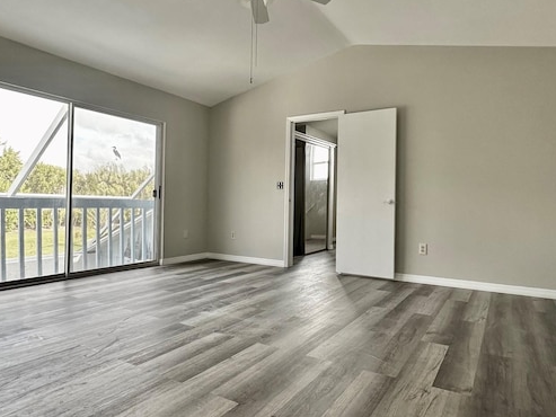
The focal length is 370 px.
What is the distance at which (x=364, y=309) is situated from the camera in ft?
9.48

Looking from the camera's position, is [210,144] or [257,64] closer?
[257,64]

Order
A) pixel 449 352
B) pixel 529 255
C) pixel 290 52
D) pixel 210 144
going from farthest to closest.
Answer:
pixel 210 144
pixel 290 52
pixel 529 255
pixel 449 352

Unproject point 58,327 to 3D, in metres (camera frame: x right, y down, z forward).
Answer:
(-1.43, 0.78, 2.56)

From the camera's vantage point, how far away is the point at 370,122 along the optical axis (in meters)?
4.02

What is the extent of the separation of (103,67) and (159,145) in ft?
3.71

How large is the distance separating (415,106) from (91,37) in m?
3.25

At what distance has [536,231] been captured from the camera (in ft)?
10.7

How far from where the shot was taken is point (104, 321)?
266cm

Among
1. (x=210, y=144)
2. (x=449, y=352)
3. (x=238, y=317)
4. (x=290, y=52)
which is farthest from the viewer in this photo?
(x=210, y=144)

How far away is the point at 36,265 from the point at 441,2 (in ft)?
14.7

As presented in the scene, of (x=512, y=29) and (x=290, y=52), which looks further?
(x=290, y=52)

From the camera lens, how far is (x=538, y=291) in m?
3.25

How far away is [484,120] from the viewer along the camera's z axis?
11.4ft

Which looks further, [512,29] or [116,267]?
[116,267]

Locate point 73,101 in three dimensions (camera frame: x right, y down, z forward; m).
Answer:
(-2.11, -1.12, 4.01)

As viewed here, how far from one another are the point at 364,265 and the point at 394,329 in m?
1.67

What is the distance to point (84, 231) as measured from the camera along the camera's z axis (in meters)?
4.24

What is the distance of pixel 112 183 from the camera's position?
4.51 meters

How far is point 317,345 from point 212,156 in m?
3.88

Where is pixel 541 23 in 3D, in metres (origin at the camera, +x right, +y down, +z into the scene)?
(2.18, -1.53, 2.83)

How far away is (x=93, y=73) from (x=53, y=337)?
2920mm

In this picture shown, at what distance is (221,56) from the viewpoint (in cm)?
414
